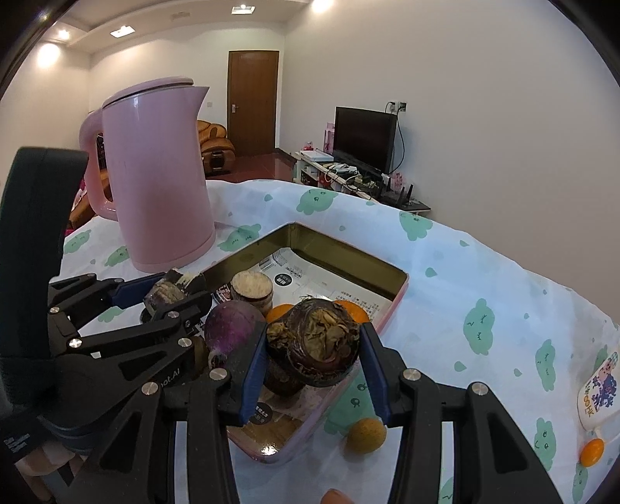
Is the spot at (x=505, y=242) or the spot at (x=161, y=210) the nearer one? the spot at (x=161, y=210)
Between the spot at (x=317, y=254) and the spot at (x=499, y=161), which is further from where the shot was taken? the spot at (x=499, y=161)
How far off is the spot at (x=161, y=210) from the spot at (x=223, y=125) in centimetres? ~419cm
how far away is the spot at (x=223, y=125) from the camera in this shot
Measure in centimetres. ~338cm
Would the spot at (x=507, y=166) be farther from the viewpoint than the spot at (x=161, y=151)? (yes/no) yes
